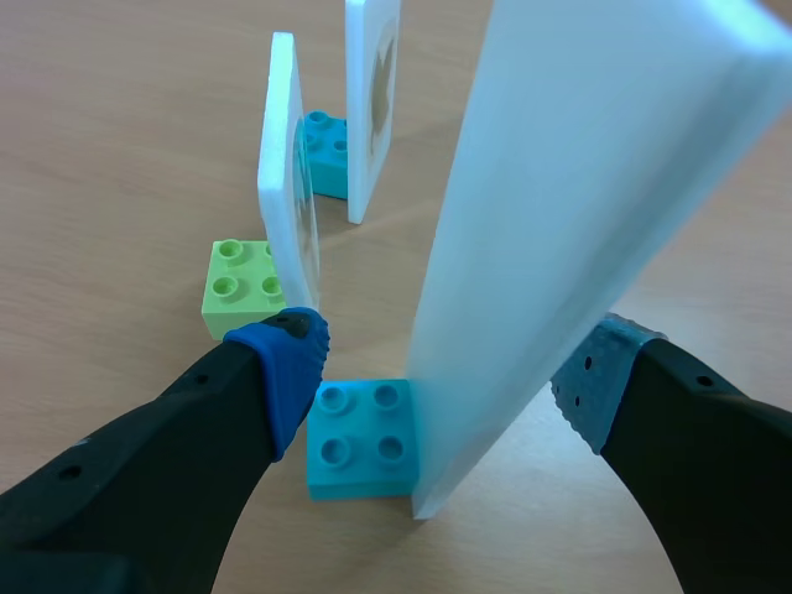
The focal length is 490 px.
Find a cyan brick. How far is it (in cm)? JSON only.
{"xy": [365, 433], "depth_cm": 14.3}
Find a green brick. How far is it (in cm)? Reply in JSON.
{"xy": [241, 288], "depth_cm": 16.3}
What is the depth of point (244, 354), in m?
0.099
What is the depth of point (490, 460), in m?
0.160
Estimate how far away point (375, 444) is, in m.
0.141
